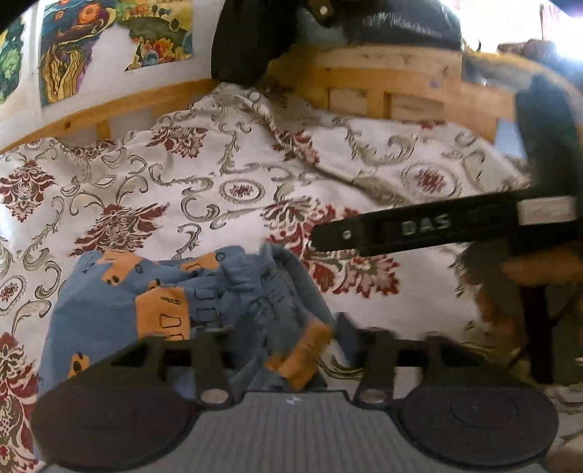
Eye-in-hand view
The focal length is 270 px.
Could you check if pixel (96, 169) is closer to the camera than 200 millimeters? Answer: No.
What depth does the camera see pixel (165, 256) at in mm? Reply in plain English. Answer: That's 287 millimeters.
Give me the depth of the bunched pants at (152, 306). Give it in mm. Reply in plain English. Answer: Looks like 162 millimeters.
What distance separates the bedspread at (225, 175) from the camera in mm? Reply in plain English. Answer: 445 millimeters, roughly.
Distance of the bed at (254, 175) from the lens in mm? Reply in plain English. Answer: Maybe 435 millimeters.
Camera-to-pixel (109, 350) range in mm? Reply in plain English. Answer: 141 millimeters, roughly.
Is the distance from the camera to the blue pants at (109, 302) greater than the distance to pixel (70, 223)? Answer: No.
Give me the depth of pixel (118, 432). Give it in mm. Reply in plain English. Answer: Around 39 millimeters.
